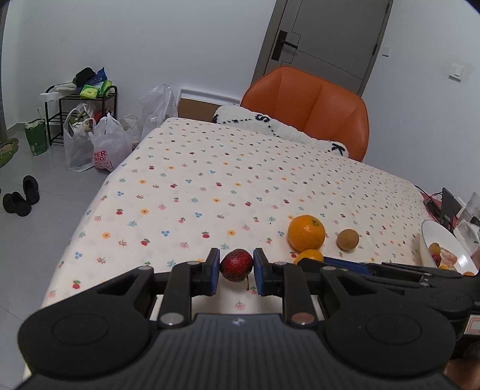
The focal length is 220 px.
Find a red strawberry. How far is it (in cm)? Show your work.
Pixel: (236, 264)
Opposite edges: (228, 280), (245, 250)
Span in pixels = √((245 - 228)² + (280 - 250)²) = 34 px
Real span ≈ 2.4 cm
Distance = focal length × real span / span in pixels = 220 × 2.4 / 34 = 15.5 cm
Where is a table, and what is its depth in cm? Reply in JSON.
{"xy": [210, 167], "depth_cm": 30.1}
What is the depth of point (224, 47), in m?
1.287
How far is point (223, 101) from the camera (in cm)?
152.2
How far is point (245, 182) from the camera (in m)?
0.296
